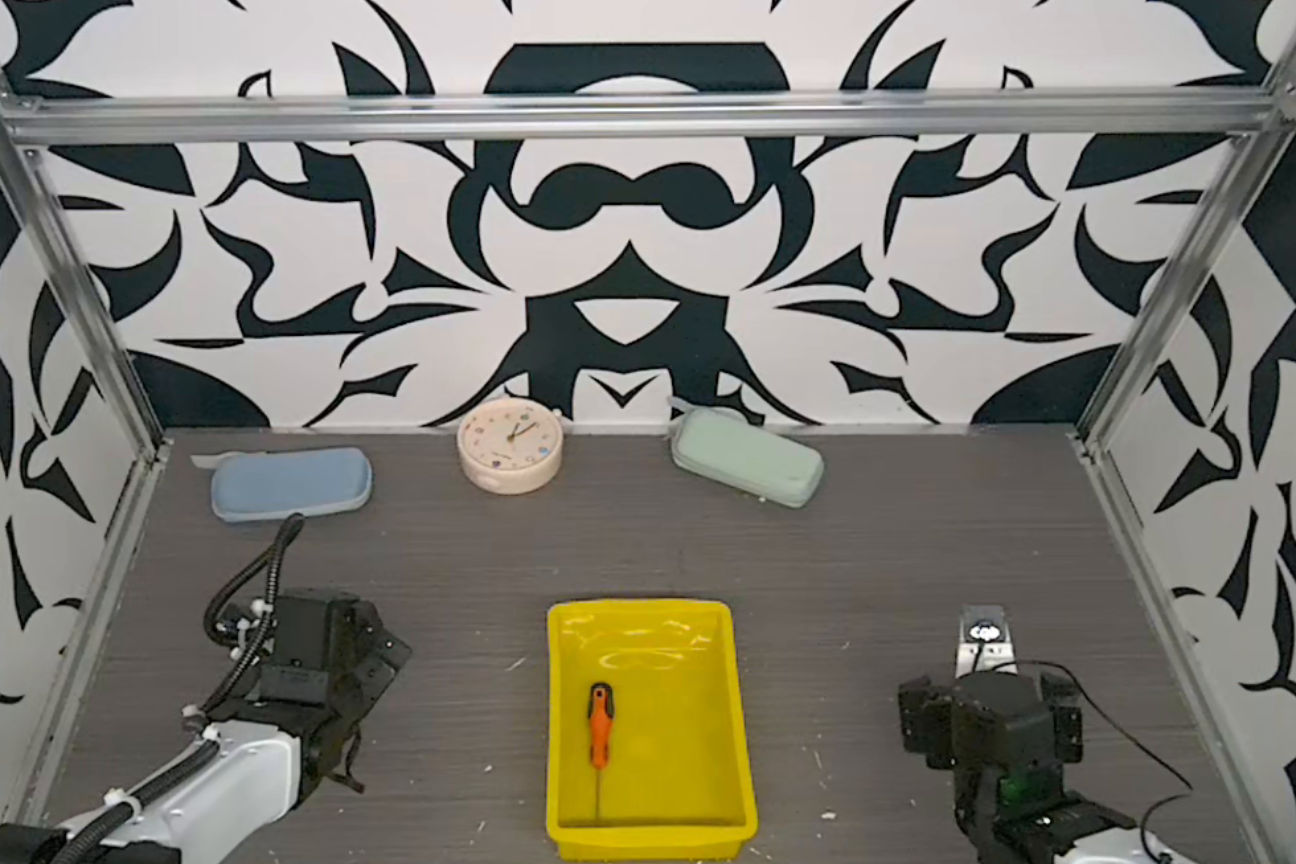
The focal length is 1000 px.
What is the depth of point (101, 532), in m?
1.209
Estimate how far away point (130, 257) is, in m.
1.087
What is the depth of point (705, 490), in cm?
118.1
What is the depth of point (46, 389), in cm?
105.6
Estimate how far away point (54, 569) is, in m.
1.036
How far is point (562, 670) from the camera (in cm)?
94.3
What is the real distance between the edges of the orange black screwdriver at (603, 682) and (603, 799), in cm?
11.1
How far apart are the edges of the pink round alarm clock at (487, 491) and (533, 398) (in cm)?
13.6
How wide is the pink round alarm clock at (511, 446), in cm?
12.9
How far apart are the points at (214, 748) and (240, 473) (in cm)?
62.8
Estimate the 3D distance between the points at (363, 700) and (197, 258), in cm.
55.6
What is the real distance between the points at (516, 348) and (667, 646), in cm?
40.7
